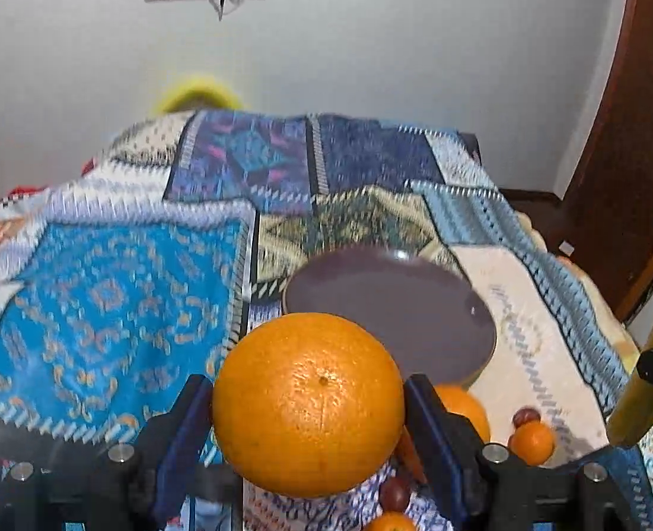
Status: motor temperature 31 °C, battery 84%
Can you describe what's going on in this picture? A black gripper is holding a large orange over a surface covered with a colorful patchwork cloth. A dark purple plate sits behind it, with smaller orange fruits and some dark red, grape-like items nearby. A plain pale wall and a dark brown wooden panel are in the background.
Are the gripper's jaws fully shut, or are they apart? Apart, around an orange
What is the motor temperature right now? 31 °C
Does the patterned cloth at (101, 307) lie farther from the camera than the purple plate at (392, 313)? No.
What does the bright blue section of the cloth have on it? It has a swirling, floral-looking pattern with gold or tan details.
